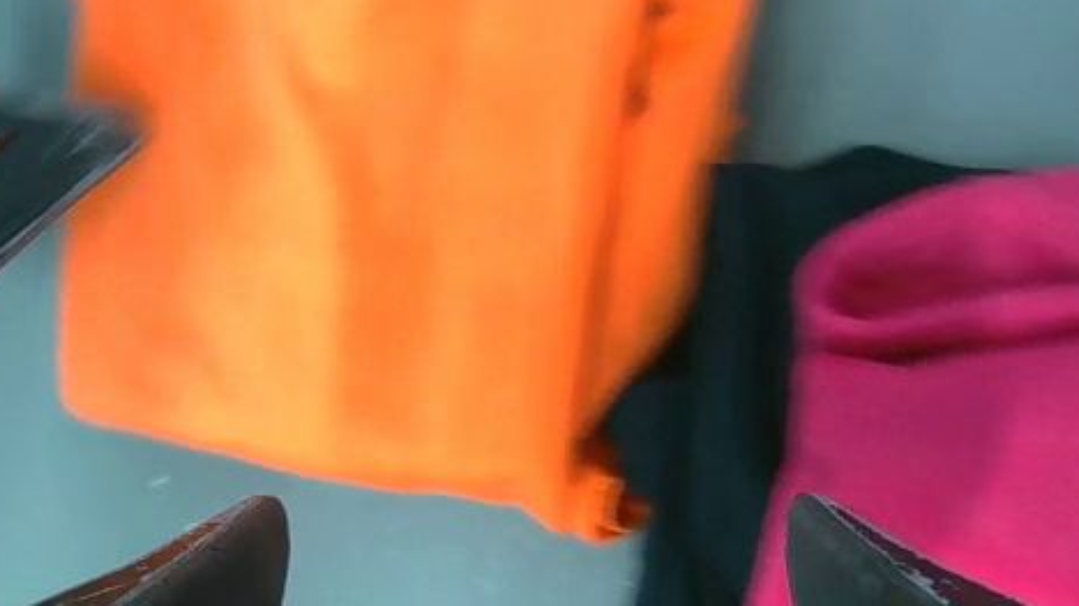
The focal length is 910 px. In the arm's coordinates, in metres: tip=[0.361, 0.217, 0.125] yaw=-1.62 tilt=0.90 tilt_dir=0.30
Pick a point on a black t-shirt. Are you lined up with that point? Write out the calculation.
Black t-shirt: at (711, 524)
Going straight down, the gripper lands at: (667, 461)
Error right in the picture ~ 0.012 m
Error up in the picture ~ -0.013 m
Picture right, in the arm's axes = (cos(yaw), sin(yaw)) = (cos(-1.62), sin(-1.62)) = (-0.049, -0.999)
Picture up, in the arm's axes = (-sin(yaw), cos(yaw)) = (0.999, -0.049)
Move = error right * picture right + error up * picture up = 0.012 * (-0.049, -0.999) + (-0.013) * (0.999, -0.049) = (-0.014, -0.011) m
Goal = tip + move = (0.361, 0.217) + (-0.014, -0.011) = (0.347, 0.206) m
Distance to move = sqrt((-0.014)**2 + (-0.011)**2) = 0.018 m
Lined up (within 0.02 m)? 0.018 < 0.02, so yes
